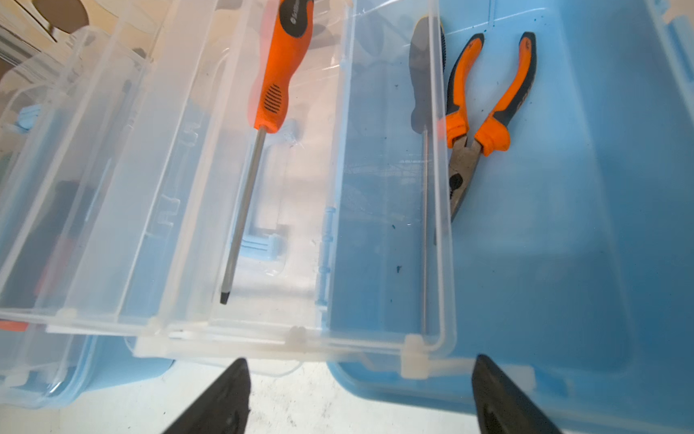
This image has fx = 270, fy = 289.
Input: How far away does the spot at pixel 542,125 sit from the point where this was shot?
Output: roughly 7.4 in
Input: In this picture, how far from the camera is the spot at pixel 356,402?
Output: roughly 7.0 in
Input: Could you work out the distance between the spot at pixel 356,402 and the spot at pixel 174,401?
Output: roughly 6.3 in
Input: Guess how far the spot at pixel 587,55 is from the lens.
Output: roughly 7.2 in
